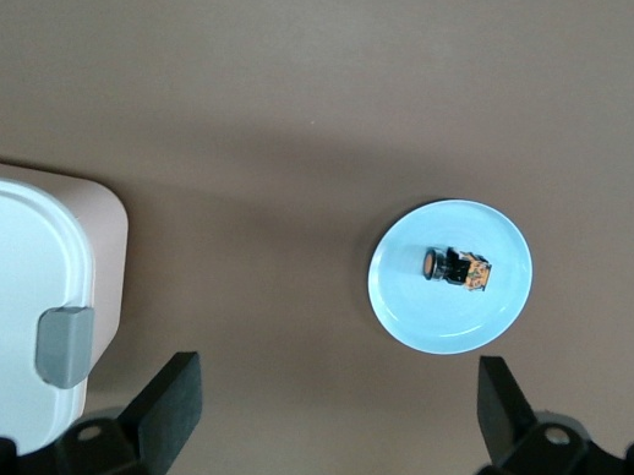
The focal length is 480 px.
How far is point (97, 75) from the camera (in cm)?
46.6
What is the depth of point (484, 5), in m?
0.479
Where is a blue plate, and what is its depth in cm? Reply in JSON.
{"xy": [436, 316], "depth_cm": 55.3}
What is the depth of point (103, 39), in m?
0.459
